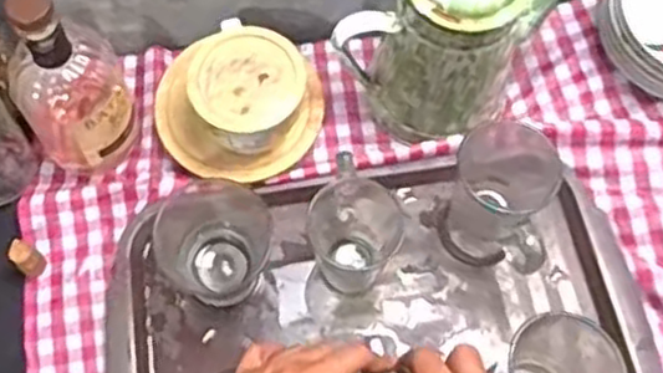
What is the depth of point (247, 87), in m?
0.711
